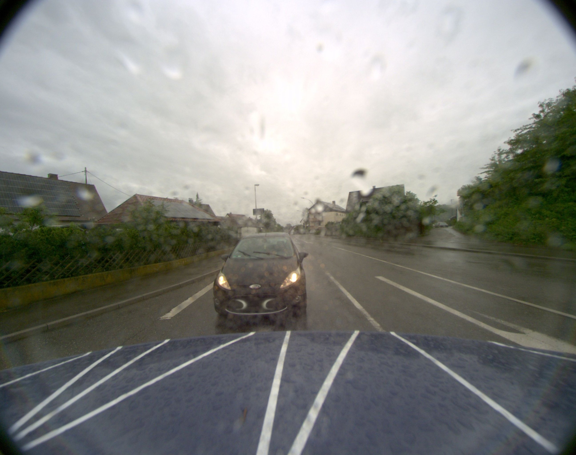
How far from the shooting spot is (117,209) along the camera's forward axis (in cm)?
1770

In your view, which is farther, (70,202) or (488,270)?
(70,202)

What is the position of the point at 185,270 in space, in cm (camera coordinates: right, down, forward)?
(-432, 171, 841)

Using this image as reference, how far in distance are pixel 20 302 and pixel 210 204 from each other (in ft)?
178

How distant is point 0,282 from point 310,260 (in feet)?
31.4

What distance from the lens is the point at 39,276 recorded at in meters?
4.94

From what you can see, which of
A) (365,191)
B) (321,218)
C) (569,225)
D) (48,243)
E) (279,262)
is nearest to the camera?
(279,262)

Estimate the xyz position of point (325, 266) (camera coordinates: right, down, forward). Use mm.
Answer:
(1532, 1584, 8619)

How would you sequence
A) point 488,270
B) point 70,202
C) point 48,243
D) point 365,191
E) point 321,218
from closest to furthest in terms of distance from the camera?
point 48,243 → point 488,270 → point 70,202 → point 365,191 → point 321,218

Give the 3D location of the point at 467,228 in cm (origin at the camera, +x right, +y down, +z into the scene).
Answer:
(1576, -14, 1791)

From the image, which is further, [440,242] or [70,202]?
[70,202]

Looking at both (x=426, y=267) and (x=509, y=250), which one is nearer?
(x=426, y=267)

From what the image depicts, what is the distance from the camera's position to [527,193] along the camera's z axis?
47.0 ft

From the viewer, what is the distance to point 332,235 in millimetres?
38674

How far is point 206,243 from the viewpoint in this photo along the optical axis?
1122 cm

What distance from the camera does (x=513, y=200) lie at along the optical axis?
50.1 feet

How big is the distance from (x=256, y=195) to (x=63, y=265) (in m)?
23.8

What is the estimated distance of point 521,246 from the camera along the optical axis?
11.1m

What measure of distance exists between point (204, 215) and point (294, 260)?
18134 millimetres

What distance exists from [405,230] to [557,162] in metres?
10.5

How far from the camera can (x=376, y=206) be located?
72.5 ft

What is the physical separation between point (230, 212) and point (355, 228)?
2177 inches

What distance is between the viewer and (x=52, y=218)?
8616 millimetres
